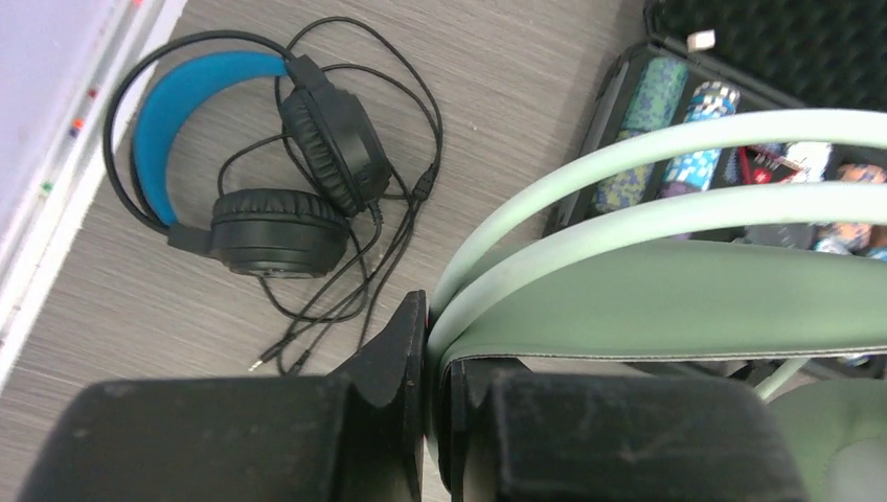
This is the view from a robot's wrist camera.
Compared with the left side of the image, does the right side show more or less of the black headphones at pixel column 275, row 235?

less

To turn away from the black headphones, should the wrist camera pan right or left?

right

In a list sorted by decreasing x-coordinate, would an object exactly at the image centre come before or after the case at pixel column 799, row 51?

after

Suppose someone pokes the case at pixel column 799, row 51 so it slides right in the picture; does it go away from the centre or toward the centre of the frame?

away from the centre

